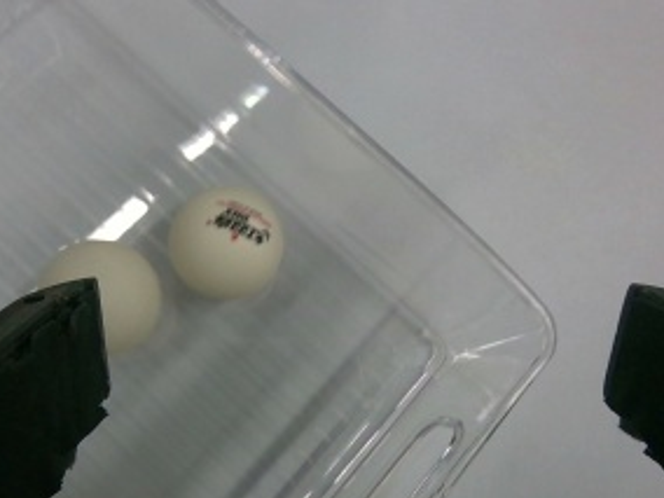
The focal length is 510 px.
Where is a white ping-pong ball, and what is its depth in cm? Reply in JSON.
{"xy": [227, 239], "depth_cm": 16.1}
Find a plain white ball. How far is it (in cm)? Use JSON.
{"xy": [104, 260], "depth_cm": 17.8}
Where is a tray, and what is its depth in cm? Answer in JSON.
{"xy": [29, 122], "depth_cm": 20.5}
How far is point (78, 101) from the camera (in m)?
0.21
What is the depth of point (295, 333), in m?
0.20
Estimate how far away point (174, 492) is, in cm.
19.0
